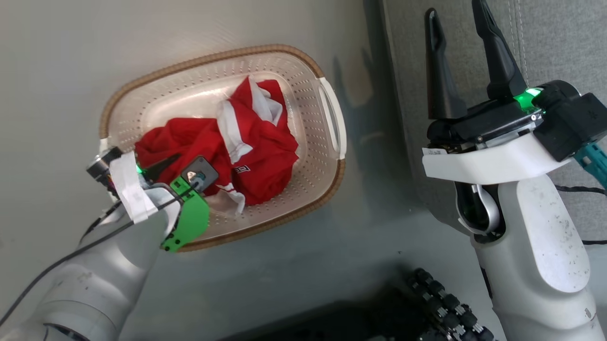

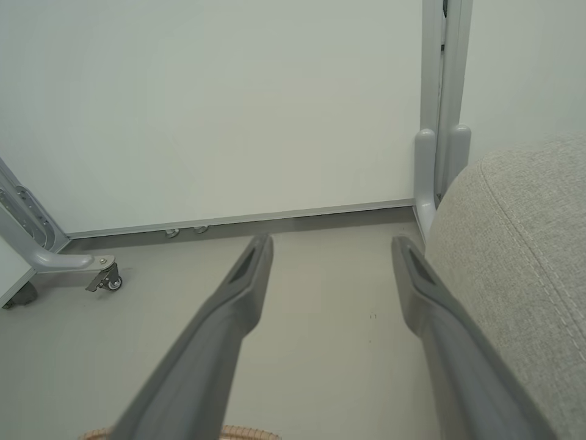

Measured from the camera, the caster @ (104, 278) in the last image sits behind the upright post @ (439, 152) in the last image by 5.9 inches.
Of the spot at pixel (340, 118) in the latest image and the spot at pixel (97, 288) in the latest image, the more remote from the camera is the spot at pixel (97, 288) in the latest image.
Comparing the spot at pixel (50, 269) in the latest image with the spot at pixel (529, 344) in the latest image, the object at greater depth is the spot at pixel (50, 269) in the latest image.
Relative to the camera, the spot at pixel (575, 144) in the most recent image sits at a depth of 8.7 inches.
